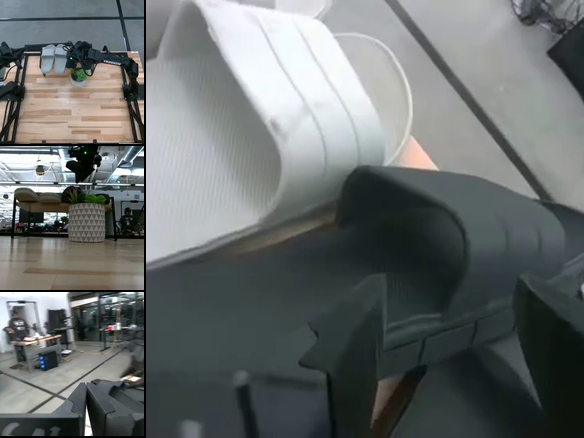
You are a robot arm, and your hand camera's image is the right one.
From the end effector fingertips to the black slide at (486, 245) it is 44 mm.
